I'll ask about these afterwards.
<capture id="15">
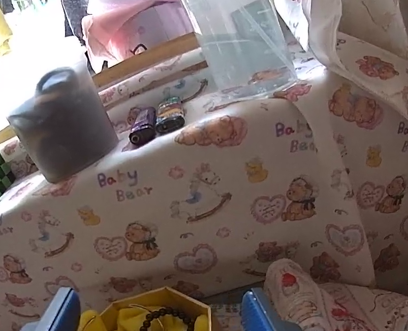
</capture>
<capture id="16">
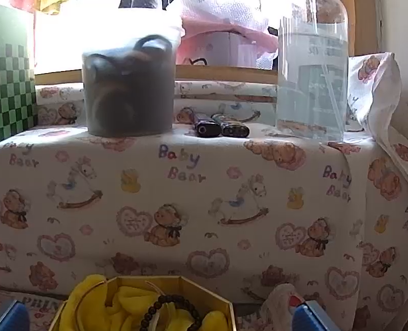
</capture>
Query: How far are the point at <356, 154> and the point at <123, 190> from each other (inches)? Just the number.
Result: 7.5
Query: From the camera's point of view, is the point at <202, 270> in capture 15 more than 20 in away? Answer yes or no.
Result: no
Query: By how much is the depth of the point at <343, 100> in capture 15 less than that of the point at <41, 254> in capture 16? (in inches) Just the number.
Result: 1.4
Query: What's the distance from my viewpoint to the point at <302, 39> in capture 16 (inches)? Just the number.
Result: 10.2
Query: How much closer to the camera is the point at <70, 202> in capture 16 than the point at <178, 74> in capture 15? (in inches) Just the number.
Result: 3.0
